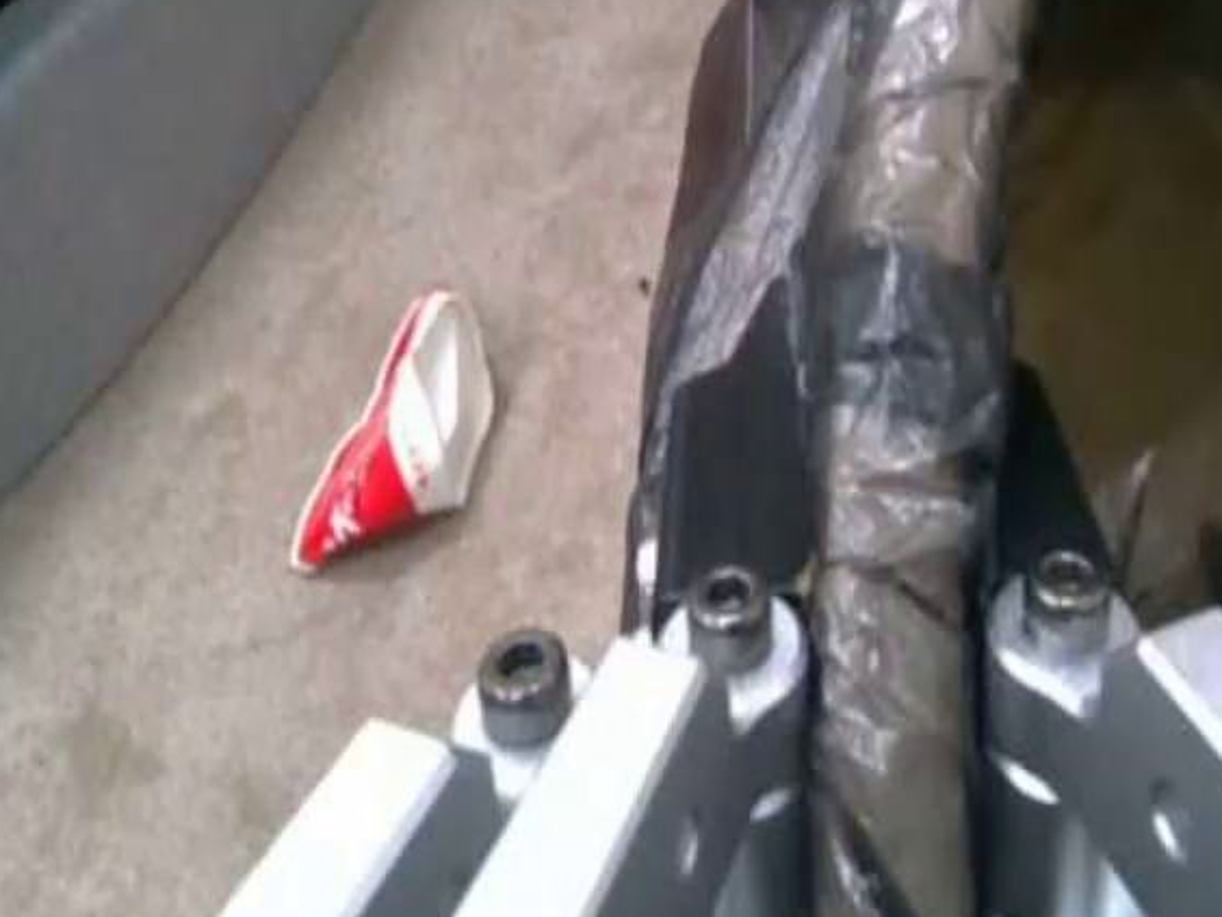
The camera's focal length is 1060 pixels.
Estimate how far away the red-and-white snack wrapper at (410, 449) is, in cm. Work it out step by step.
Physical span ≈ 7.0 cm
Edges: (358, 421), (469, 480)
Span in the image = √((469 - 358)² + (480 - 421)²) = 126 px
Distance from the camera = focal length × physical span / span in the image = 1060 × 7.0 / 126 = 58.9 cm
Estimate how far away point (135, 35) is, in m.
0.66
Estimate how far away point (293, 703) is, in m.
0.58
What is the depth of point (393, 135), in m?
0.84
